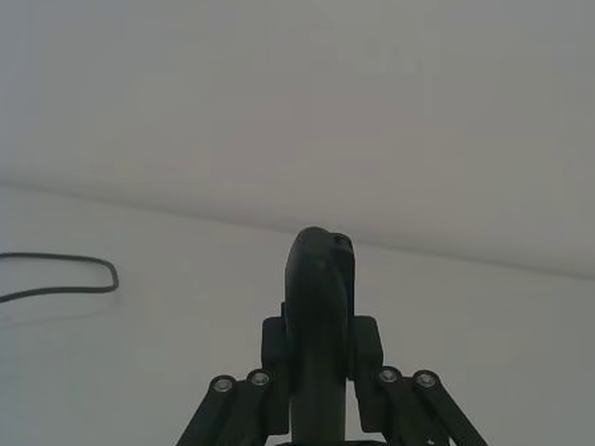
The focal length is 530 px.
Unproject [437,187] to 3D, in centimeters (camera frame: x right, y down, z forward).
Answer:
(14.8, -3.8, 55.4)

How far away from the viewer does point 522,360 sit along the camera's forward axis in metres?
0.42

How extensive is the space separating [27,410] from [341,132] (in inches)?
15.04

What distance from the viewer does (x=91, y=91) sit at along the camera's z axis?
63.1 centimetres

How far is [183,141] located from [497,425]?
44.8 cm

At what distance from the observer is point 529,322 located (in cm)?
46.5

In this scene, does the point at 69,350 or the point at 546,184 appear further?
the point at 546,184

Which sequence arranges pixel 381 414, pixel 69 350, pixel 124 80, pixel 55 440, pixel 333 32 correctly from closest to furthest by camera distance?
pixel 381 414 → pixel 55 440 → pixel 69 350 → pixel 333 32 → pixel 124 80

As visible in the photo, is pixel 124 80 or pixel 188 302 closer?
pixel 188 302

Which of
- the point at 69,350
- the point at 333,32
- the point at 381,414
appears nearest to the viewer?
the point at 381,414

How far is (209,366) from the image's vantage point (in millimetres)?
398

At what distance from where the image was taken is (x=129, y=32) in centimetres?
58.1

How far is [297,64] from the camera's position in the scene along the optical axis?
540 millimetres

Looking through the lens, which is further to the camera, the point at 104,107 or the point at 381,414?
the point at 104,107

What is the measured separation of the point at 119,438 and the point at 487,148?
41.5 centimetres

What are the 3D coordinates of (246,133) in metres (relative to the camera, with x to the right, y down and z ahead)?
(-0.057, -0.101, 0.594)

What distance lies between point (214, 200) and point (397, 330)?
0.979ft

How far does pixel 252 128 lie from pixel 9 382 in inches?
13.57

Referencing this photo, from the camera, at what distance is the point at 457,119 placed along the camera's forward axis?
1.693 ft

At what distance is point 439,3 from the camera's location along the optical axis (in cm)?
47.5

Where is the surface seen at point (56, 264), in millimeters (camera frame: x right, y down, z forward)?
(-243, 42, 526)

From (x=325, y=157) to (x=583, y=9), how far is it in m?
0.28

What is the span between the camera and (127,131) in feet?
2.10
